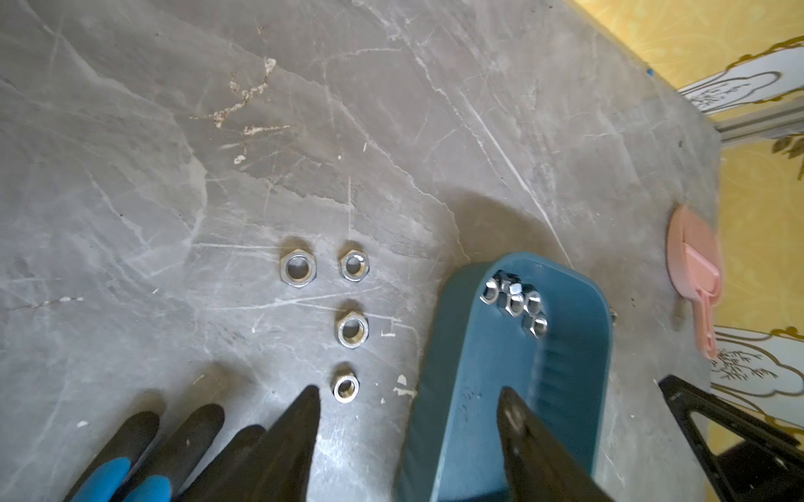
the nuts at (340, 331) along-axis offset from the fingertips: 9.4 cm
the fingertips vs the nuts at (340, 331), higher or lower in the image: lower
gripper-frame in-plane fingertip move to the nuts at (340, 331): left: 4.6 cm / down: 5.9 cm
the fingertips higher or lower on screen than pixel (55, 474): higher
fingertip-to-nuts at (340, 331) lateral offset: left: 4.6 cm
